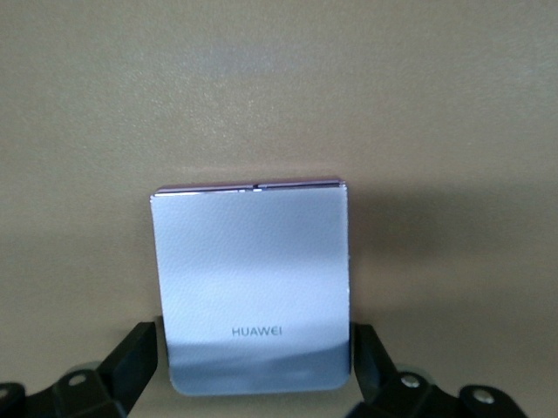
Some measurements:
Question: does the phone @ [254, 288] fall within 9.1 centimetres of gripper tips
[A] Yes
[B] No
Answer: A

